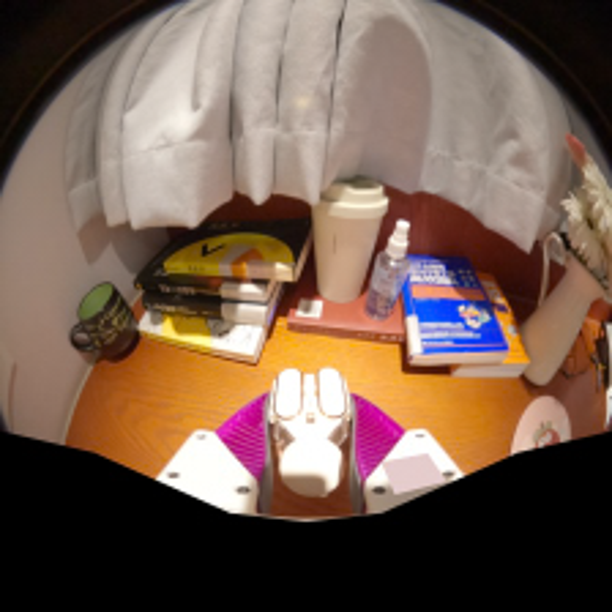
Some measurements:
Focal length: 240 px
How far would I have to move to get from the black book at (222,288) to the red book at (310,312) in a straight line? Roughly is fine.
approx. 12 centimeters
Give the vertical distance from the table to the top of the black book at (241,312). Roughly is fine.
approx. 6 centimeters
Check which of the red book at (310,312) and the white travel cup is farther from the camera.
the red book
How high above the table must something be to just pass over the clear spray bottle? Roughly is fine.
approx. 15 centimeters
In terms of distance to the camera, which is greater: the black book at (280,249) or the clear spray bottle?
the black book
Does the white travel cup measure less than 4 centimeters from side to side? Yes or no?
no
